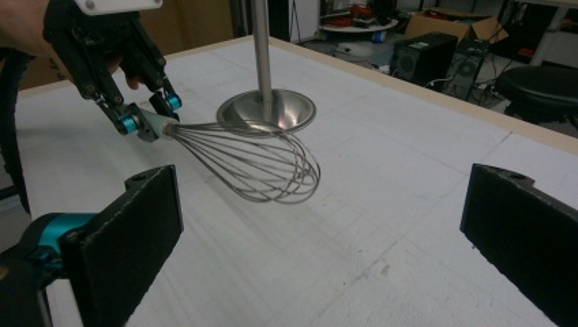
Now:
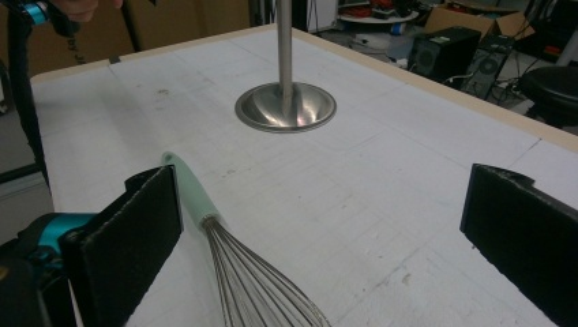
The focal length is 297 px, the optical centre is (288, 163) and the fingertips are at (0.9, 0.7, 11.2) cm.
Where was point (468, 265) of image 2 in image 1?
[444, 254]
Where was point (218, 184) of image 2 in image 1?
[200, 190]
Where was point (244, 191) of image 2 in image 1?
[226, 195]
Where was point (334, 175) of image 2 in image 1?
[314, 175]
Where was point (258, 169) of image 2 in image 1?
[239, 173]
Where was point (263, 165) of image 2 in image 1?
[245, 169]
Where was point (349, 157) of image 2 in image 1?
[329, 157]
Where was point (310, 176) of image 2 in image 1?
[290, 177]
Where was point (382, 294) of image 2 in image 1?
[362, 287]
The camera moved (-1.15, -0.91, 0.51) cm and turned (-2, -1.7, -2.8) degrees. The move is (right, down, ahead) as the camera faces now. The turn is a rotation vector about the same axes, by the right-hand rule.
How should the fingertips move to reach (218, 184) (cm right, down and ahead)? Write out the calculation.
In image 1: (200, 190)
Lens distortion: small
Corrected for the turn = (200, 190) rotated by (2, 1.7, 2.8) degrees = (209, 175)
Parallax in x = 209 - 218 = -9 px, too small to triangulate
Depth by eye ≈ 30.9 cm
Right of the camera = (x - centre x) · depth / focal length = (218 - 288) · 30.9 / 297 = -7.3 cm
Down from the camera = (y - centre y) · depth / focal length = (184 - 163) · 30.9 / 297 = 2.2 cm
Offset = (right, down, depth) - fingertips = (-7.3, 2.2, 30.9) - (0.9, 0.7, 11.2) = (-8.2, 1.5, 19.7) cm
Would the fingertips close on that exact spot? no
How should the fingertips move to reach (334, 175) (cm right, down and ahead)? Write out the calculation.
In image 1: (314, 175)
Lens distortion: small
Corrected for the turn = (314, 175) rotated by (2, 1.7, 2.8) degrees = (323, 166)
Parallax in x = 323 - 334 = -11 px
Pixels from centre = 323 - 288 = 35 px
Depth = (focal length · move right - pixels from centre · move ahead) / parallax = (297 · (-1.15) - 35 · 0.51) / (-11) = (-341.55 - 17.85) / (-11) = -359.4 / (-11) = 32.7 cm
Right of the camera = (x - centre x) · depth / focal length = (334 - 288) · 32.7 / 297 = 5.1 cm
Down from the camera = (y - centre y) · depth / focal length = (175 - 163) · 32.7 / 297 = 1.3 cm
Offset = (right, down, depth) - fingertips = (5.1, 1.3, 32.7) - (0.9, 0.7, 11.2) = (4.2, 0.6, 21.5) cm
Would the fingertips close on that exact spot? no
